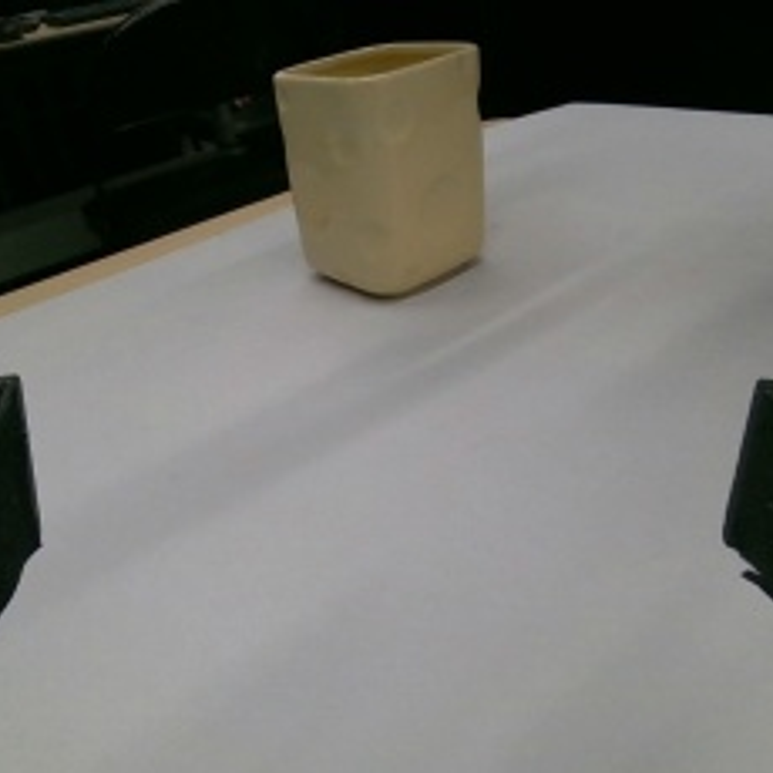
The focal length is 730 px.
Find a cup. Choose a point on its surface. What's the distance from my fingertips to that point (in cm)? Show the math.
Where the fingertips would meet: at (395, 445), depth: about 11.2 cm
Cup: at (381, 126), depth: about 32.9 cm
Forward = object depth - fingertip depth = 32.9 - 11.2 = 21.7 cm
Right of the fingertips: about 1.4 cm
Down from the fingertips: about -13.2 cm
Distance = sqrt(forward^2 + right^2 + down^2) = sqrt(21.7^2 + 1.4^2 + (-13.2)^2) = 25.4 cm
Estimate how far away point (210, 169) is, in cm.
145.1
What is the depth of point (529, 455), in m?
0.256
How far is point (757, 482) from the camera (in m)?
0.086
